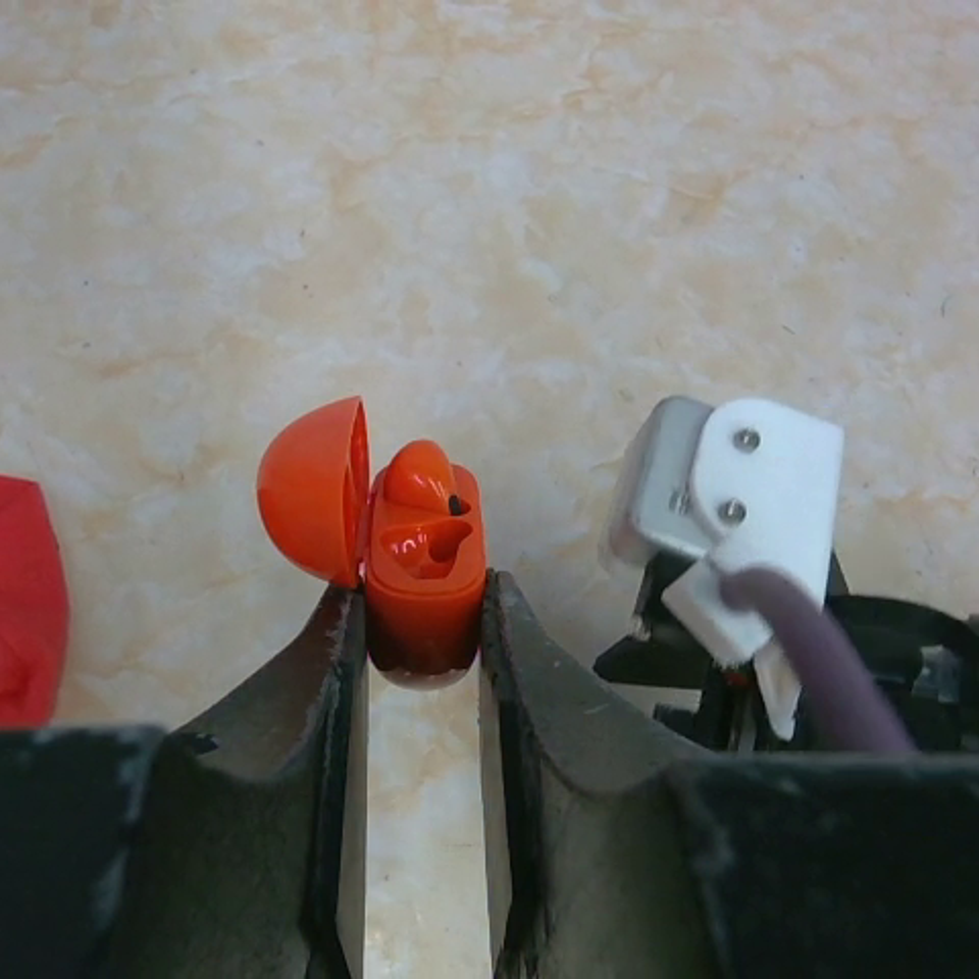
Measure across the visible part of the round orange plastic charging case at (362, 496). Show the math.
True span ≈ 4.7 cm
Edges: (298, 419), (478, 634)
Span in the image = √((478 - 298)² + (634 - 419)²) = 280 px
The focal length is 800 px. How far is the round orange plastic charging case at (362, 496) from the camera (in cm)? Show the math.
Depth = focal length × true span / span in the image = 800 × 4.7 / 280 = 13.4 cm
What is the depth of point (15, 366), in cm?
34.7
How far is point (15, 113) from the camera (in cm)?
39.6
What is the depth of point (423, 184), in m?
0.42
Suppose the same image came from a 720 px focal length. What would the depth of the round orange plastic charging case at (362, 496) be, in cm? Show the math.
Depth = focal length × true span / span in the image = 720 × 4.7 / 280 = 12.1 cm
